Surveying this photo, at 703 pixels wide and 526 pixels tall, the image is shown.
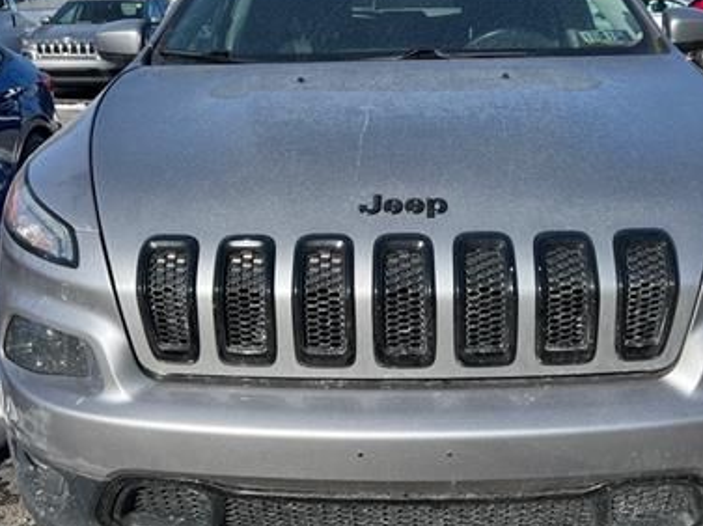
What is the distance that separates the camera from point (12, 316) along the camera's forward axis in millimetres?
2144

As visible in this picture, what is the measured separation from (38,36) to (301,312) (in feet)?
39.7

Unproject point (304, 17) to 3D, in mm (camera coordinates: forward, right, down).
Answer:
(3267, -167, -881)

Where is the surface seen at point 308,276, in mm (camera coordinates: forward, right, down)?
(1932, -89, 28)

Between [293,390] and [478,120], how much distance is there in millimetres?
871

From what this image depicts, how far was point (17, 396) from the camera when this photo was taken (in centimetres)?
211

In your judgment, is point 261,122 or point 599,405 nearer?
point 599,405

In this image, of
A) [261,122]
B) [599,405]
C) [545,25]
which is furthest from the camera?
[545,25]

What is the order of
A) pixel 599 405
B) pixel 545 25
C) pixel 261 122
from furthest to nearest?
pixel 545 25, pixel 261 122, pixel 599 405

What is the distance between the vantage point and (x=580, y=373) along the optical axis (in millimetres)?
1952

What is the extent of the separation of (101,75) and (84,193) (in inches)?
418

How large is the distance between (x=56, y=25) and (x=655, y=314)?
1309 cm

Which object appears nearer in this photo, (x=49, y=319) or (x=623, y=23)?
(x=49, y=319)

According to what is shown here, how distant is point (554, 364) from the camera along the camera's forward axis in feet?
6.39

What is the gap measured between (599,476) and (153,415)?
93 cm

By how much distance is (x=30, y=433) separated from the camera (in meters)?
2.09

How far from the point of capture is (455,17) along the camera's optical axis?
324cm

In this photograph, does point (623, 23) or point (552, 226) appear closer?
point (552, 226)

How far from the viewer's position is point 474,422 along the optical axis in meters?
1.87

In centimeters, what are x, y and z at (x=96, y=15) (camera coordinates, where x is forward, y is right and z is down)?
(1477, -412, -399)

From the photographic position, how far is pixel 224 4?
11.3 ft

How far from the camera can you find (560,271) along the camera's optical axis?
191 cm

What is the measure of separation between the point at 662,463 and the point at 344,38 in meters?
1.87
